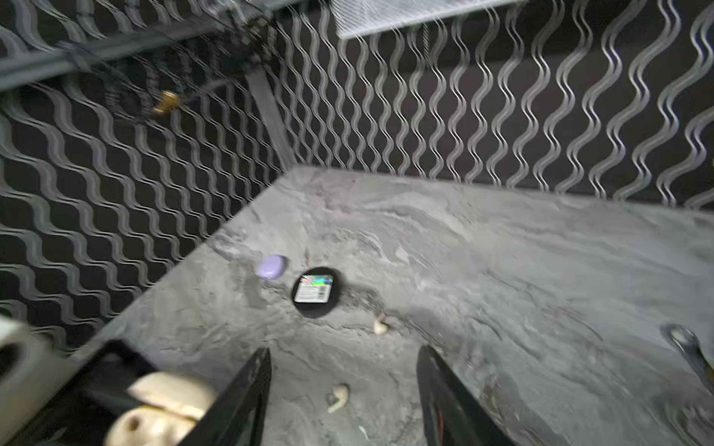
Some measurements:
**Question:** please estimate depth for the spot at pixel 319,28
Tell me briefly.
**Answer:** Around 562 millimeters.

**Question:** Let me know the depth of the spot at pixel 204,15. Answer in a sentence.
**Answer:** I'd estimate 565 millimeters.

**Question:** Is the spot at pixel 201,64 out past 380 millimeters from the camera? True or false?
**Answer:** true

